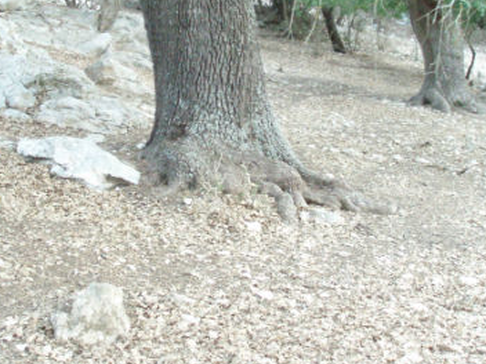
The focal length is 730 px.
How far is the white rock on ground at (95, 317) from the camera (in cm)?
323.2
